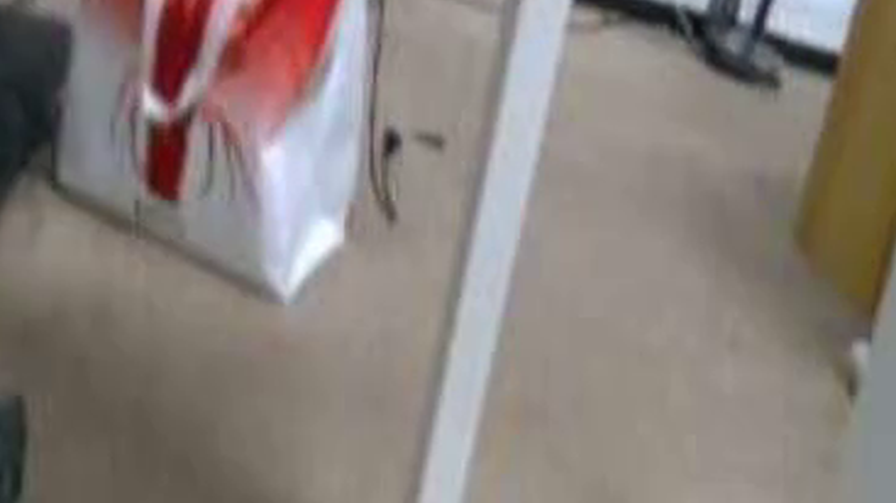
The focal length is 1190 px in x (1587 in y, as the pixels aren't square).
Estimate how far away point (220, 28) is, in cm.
119.2
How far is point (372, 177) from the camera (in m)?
1.62
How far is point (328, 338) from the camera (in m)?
1.23
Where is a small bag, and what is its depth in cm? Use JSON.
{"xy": [211, 115], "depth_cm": 121.7}
